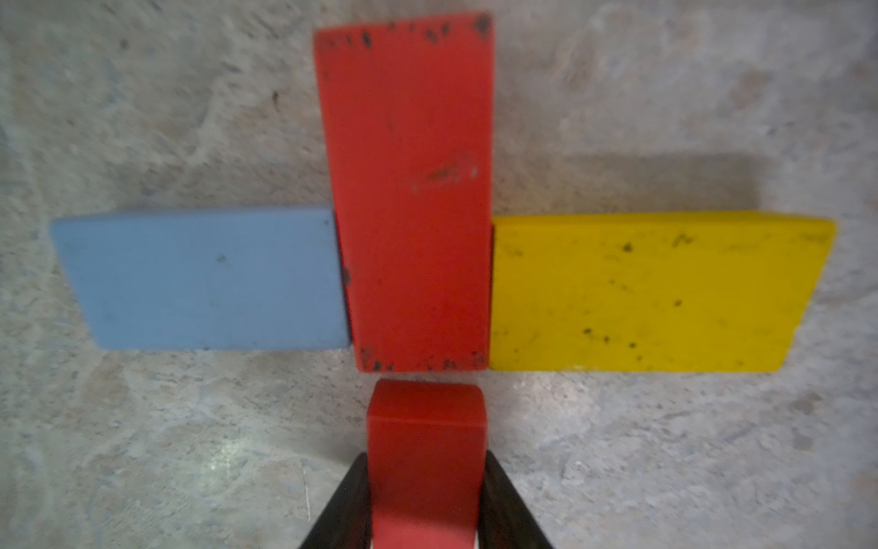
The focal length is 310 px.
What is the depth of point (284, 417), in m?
0.090
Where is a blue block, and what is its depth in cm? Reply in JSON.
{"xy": [199, 281], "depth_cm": 6.4}
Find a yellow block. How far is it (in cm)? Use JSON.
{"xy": [655, 294], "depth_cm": 6.0}
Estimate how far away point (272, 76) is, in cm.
6.2
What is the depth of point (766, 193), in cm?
6.3
